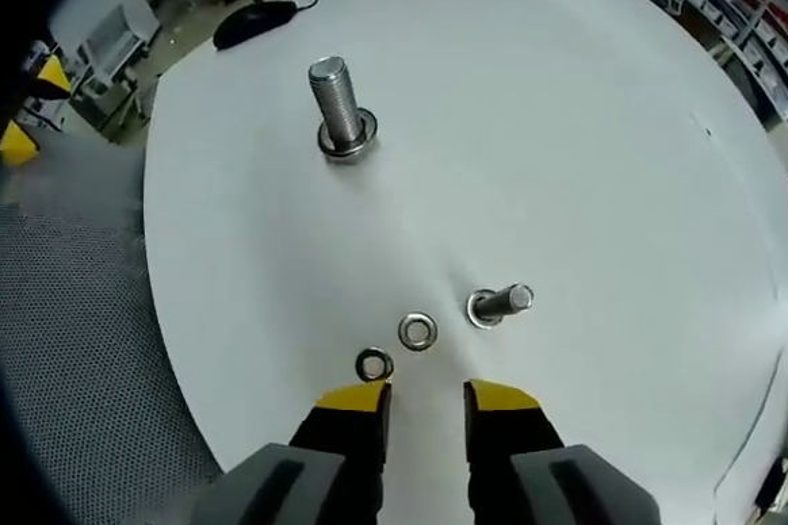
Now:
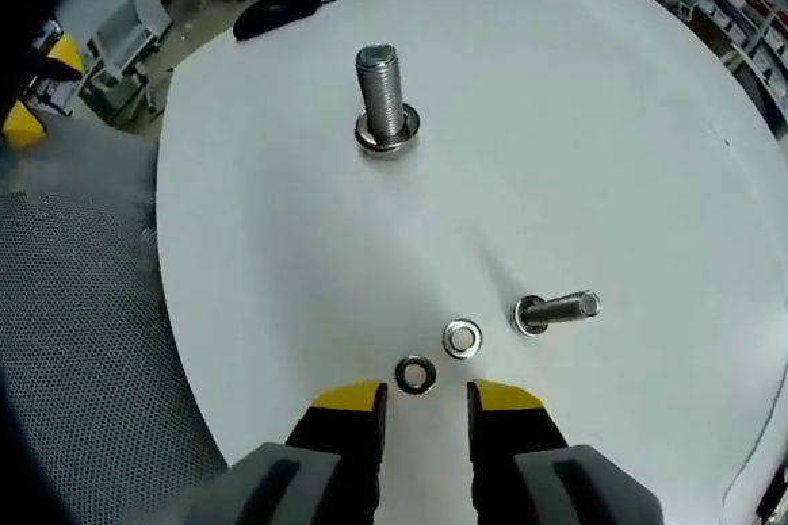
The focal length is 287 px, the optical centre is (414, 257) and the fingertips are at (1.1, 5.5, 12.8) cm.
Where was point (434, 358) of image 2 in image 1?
[391, 350]
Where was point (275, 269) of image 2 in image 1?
[252, 271]
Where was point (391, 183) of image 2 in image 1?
[352, 186]
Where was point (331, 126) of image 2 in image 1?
[298, 133]
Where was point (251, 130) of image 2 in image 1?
[227, 139]
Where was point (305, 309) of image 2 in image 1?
[279, 307]
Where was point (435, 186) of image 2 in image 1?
[393, 187]
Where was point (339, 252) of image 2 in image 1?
[305, 253]
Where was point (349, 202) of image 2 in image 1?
[313, 205]
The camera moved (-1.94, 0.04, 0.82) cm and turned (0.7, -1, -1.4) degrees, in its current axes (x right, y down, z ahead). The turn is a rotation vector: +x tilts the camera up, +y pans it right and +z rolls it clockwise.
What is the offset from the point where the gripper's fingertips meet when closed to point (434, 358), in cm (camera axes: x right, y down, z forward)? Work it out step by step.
In image 1: (391, 350)
Lens distortion: small
Without the rotation = (391, 350) rotated by (-0.7, 1, 1.4) degrees = (394, 353)
Disparity in x = 394 - 434 = -40 px
Pixels from centre = 394 - 414 = -20 px
Depth = (focal length * move right - pixels from centre * move ahead) / disparity = (287 * (-1.94) - (-20) * 0.82) / (-40) = (-556.78 - (-16.4)) / (-40) = -540.38 / (-40) = 13.5 cm
Right of the camera ~ 1.0 cm
Down from the camera ~ 5.0 cm
Offset = (right, down, depth) - fingertips = (1.0, 5.0, 13.5) - (1.1, 5.5, 12.8) = (-0.1, -0.5, 0.7) cm
Is that point where the fingertips would close? maybe
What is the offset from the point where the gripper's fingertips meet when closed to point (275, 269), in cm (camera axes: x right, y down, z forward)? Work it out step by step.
In image 1: (252, 271)
Lens distortion: too large to triangulate
Depth by eye ~ 14.4 cm
Right of the camera ~ -7.6 cm
Down from the camera ~ 0.7 cm
Offset = (right, down, depth) - fingertips = (-7.6, 0.7, 14.4) - (1.1, 5.5, 12.8) = (-8.7, -4.8, 1.6) cm
Is that point where the fingertips would close? no
